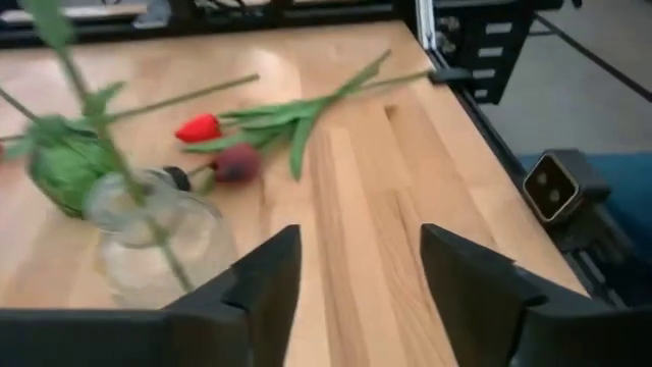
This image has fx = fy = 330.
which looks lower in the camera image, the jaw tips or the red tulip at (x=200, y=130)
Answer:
the jaw tips
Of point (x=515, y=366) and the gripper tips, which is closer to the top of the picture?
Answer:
the gripper tips
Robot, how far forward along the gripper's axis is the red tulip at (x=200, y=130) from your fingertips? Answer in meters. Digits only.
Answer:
0.236
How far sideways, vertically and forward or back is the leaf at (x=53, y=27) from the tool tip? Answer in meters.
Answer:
0.145 left / 0.074 up / 0.080 forward
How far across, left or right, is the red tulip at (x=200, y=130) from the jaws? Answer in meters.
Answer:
0.141 left
